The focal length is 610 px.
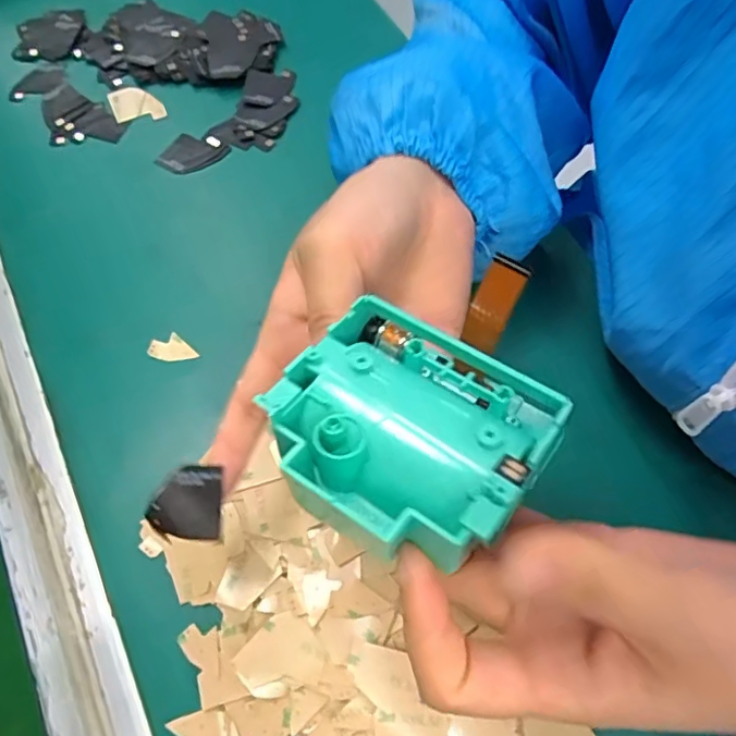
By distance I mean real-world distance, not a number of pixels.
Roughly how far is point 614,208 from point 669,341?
0.063 meters

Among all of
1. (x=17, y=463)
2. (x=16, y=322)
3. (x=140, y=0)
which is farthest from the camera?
(x=140, y=0)

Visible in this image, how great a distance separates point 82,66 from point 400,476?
1.333 feet

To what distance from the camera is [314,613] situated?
0.257 metres

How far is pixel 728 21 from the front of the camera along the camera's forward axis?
0.685 ft

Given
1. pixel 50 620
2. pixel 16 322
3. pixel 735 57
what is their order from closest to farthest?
pixel 735 57, pixel 50 620, pixel 16 322

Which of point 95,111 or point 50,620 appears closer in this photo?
point 50,620

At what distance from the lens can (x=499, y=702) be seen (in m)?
0.162

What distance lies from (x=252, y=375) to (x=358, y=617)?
0.367ft

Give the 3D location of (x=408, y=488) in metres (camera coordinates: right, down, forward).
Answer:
(0.011, 0.033, 0.166)

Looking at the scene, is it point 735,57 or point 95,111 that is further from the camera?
point 95,111

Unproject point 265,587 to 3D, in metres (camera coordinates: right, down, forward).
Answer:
(-0.045, 0.096, 0.266)

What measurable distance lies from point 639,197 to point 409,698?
0.226 m

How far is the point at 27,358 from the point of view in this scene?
1.078 feet

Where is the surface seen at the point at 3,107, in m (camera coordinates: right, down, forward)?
(-0.247, -0.177, 0.411)

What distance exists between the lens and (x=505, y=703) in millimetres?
162

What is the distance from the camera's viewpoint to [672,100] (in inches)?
9.18

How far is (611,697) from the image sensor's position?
15.8cm

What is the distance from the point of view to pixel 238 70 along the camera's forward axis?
0.409 meters

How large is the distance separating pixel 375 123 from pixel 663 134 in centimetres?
11.6

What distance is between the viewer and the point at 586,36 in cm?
31.1

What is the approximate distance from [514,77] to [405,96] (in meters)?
0.065
